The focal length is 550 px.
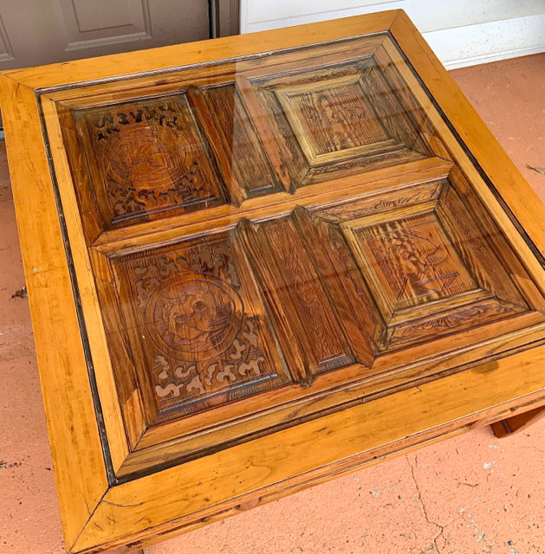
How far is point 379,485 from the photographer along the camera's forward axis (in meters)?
1.23

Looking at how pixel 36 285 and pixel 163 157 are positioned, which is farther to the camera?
pixel 163 157

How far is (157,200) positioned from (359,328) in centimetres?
43

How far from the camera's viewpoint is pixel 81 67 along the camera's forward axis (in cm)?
112

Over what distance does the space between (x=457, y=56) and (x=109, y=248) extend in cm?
155

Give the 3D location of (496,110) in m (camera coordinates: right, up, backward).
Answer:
(0.78, 0.58, -1.89)

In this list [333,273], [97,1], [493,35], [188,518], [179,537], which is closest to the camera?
[188,518]

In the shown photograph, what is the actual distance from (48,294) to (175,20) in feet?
3.48

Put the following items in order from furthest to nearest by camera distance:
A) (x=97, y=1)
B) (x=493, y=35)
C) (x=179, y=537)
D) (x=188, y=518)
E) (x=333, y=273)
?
(x=493, y=35) > (x=97, y=1) > (x=179, y=537) > (x=333, y=273) > (x=188, y=518)

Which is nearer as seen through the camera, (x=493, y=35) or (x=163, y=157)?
(x=163, y=157)

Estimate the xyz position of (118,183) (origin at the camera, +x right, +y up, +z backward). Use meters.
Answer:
(-0.28, 0.17, -1.01)

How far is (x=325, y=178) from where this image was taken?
1.05 metres

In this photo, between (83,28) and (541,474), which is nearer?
(541,474)

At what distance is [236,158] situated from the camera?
105 centimetres

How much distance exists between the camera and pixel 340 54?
1.22 m

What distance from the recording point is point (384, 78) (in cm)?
119

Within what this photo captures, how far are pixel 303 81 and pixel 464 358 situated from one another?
672 mm

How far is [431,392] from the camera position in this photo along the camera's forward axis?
33.2 inches

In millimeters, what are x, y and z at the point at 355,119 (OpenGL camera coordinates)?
(173, 329, -1136)

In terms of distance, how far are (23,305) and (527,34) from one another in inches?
75.4

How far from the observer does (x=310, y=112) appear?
114 cm

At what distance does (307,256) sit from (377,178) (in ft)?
0.76

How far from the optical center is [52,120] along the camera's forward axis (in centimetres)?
105
